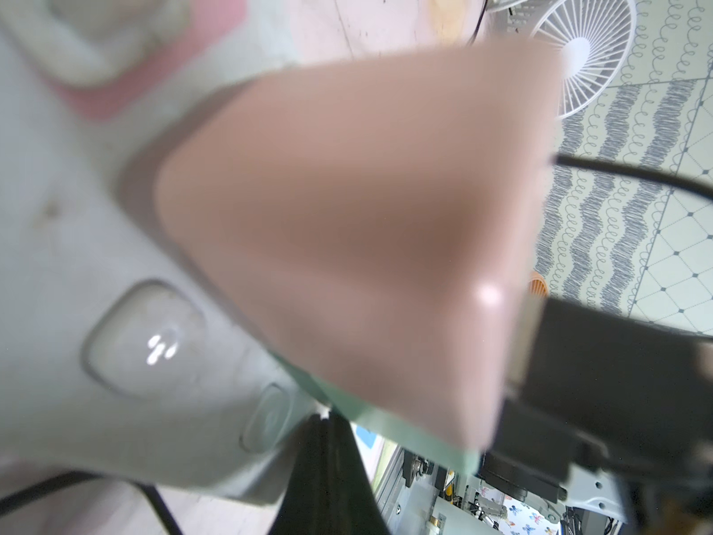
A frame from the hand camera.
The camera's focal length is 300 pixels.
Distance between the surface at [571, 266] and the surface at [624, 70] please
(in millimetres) approximately 307 mm
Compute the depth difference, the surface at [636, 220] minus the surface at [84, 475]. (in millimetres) approximately 485 mm
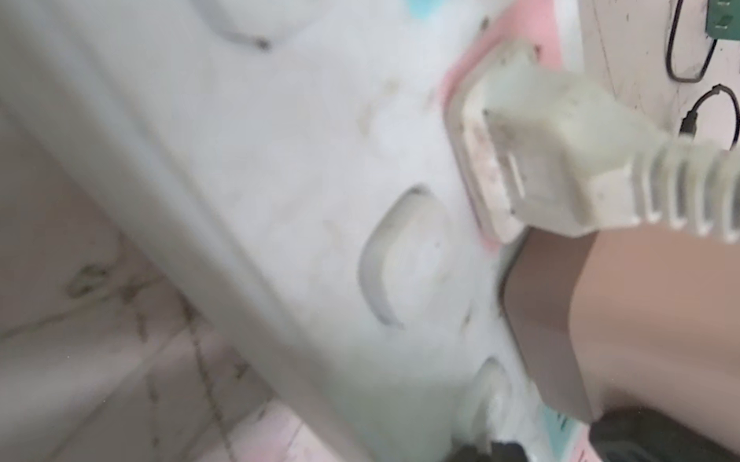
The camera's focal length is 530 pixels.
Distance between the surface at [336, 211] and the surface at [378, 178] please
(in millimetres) approximately 7 mm
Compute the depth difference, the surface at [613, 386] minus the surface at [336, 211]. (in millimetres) approximately 33 mm
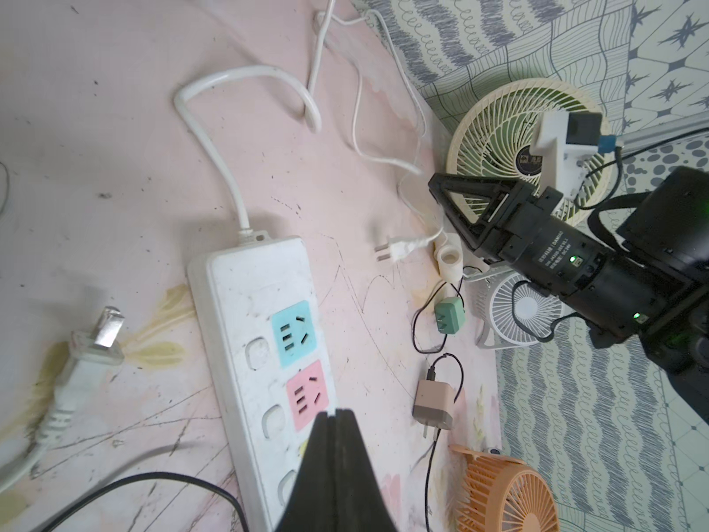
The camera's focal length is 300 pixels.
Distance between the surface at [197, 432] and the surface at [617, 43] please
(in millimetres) approximately 681 mm
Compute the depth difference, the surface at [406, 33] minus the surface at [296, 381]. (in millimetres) approximately 224 mm
